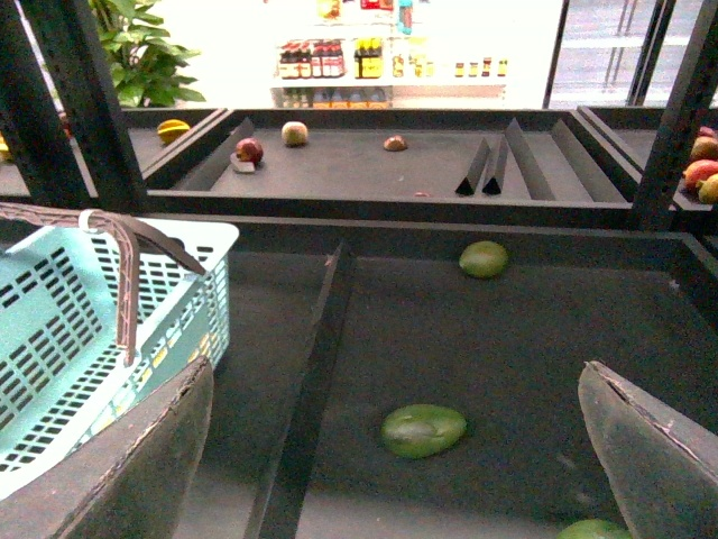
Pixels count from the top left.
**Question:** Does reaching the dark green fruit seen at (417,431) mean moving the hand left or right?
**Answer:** From what I can see, right.

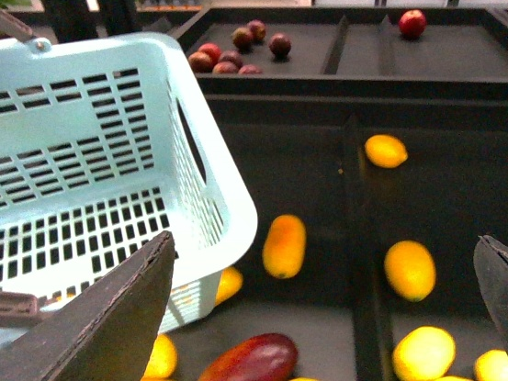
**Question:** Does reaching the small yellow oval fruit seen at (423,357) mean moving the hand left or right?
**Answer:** From what I can see, right.

